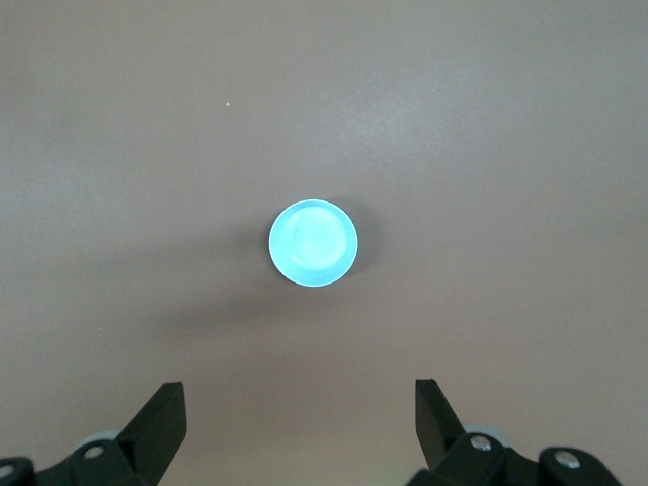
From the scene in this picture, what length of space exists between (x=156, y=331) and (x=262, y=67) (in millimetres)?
422

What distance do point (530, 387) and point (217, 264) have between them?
1.718ft

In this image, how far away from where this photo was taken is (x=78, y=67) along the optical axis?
53.3 centimetres

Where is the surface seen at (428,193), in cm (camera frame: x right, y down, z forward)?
(14.6, -7.3, 56.1)

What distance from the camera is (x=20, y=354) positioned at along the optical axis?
2.010ft

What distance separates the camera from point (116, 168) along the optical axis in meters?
0.559

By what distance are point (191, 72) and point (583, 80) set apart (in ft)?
1.755

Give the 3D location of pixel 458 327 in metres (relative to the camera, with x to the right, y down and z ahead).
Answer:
(0.201, 0.127, 0.598)

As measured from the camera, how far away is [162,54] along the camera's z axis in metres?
0.529

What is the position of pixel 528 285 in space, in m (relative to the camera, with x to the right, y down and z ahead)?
(0.302, 0.061, 0.584)

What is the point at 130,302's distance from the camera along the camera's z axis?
23.47 inches

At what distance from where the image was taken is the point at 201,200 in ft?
1.860

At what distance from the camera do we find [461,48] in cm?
52.3

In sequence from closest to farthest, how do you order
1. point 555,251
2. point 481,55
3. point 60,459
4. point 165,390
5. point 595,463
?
point 595,463 → point 165,390 → point 481,55 → point 555,251 → point 60,459

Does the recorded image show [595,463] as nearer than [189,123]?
Yes

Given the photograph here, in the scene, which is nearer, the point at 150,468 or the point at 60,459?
the point at 150,468

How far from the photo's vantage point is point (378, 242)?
0.576 metres

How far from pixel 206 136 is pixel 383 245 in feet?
0.974

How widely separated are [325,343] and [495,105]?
1.387ft

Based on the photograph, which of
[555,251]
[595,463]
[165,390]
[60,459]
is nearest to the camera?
[595,463]

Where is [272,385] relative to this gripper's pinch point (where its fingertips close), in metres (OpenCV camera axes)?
(-0.074, 0.163, 0.454)

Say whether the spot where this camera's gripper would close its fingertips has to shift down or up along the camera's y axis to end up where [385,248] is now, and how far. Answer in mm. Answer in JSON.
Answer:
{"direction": "up", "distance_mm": 54}

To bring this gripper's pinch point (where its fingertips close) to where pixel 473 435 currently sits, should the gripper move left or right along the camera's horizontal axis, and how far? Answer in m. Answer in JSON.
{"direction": "right", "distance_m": 0.051}

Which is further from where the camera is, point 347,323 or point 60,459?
point 60,459

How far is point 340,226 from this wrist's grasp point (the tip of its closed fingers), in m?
0.416

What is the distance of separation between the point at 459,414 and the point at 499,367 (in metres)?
0.101

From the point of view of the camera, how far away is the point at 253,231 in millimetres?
575
